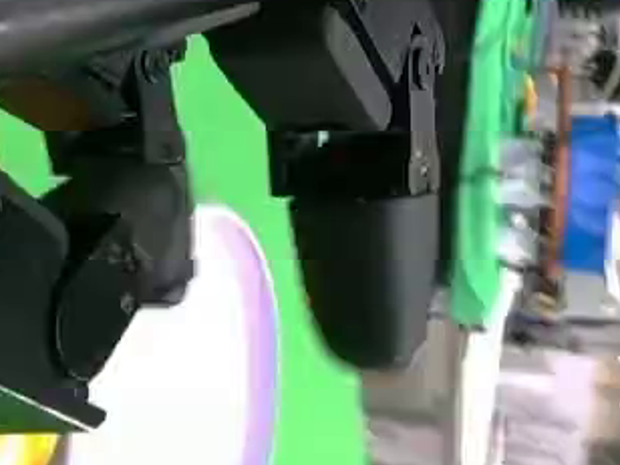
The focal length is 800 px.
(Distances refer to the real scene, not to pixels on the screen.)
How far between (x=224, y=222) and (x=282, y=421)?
220 millimetres

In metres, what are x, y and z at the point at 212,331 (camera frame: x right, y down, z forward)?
(-0.049, 0.049, 0.403)

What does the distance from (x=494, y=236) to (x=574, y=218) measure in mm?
128

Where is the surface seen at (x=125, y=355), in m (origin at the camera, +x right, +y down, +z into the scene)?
(-0.074, 0.050, 0.325)

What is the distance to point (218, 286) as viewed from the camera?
0.399 meters

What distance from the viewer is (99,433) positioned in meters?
0.311

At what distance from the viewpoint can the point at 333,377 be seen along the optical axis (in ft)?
2.183

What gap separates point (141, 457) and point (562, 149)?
945 millimetres

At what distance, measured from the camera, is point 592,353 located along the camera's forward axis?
214.77 inches

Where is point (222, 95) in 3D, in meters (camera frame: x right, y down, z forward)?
(-0.045, -0.071, 0.410)

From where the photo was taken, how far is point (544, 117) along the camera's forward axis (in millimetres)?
1394

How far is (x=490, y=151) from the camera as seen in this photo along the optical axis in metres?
1.077

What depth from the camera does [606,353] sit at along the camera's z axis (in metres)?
5.432

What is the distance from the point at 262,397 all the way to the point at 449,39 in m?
0.669

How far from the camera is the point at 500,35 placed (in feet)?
3.257

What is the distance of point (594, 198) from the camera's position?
1159mm

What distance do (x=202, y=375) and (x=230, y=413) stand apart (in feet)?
0.126
